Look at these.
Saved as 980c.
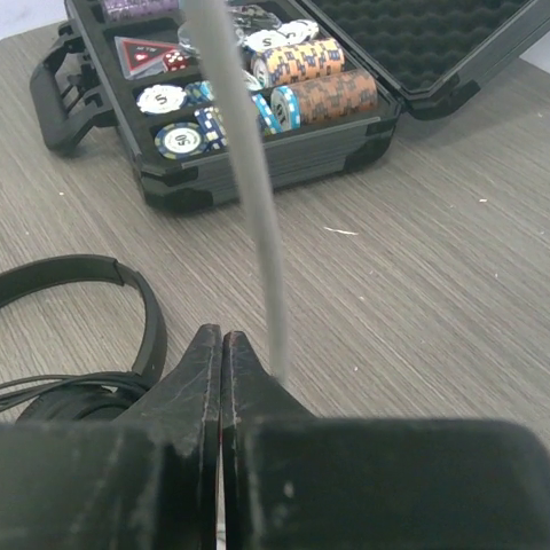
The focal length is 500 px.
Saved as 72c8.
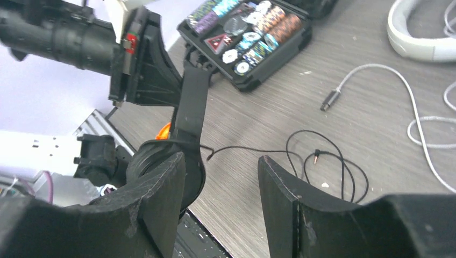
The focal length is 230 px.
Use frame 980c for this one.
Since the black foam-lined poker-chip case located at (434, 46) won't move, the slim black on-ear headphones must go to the right in the image to meet it.
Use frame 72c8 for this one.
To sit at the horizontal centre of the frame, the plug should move left.
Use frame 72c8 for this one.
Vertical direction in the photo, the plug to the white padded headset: up.
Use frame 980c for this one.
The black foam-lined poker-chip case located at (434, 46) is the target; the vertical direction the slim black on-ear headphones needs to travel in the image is up.
